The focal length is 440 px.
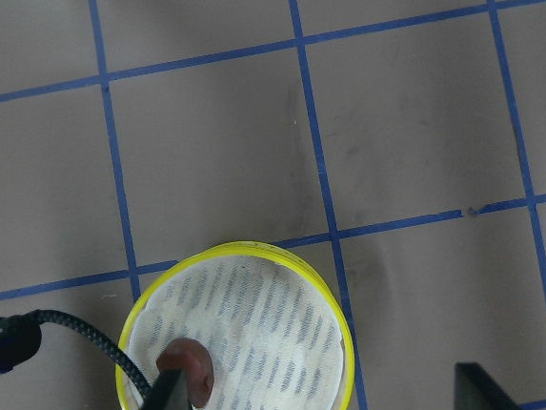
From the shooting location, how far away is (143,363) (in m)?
0.436

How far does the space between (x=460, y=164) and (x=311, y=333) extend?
10.70 inches

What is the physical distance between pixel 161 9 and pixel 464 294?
50.2cm

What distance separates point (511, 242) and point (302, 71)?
324 mm

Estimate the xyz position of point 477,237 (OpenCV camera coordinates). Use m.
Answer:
(0.245, 0.039, 0.518)

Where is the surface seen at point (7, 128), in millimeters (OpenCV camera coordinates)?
(-323, -93, 545)

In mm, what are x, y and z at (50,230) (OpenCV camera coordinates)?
(-267, 30, 538)

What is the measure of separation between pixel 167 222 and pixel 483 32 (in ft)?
1.463

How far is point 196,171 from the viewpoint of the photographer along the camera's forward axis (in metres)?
0.534

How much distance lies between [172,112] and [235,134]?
0.081 m

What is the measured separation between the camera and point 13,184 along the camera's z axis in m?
0.542

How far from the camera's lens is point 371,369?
51.7 cm

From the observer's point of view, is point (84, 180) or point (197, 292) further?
point (84, 180)

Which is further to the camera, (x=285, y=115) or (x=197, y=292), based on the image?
(x=285, y=115)

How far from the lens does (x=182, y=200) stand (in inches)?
21.00

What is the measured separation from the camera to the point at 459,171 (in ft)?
1.713

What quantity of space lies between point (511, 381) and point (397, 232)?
8.76 inches

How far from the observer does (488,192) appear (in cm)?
52.0

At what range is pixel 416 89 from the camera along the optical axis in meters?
0.528

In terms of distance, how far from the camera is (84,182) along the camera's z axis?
1.768ft

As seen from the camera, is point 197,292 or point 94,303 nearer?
point 197,292
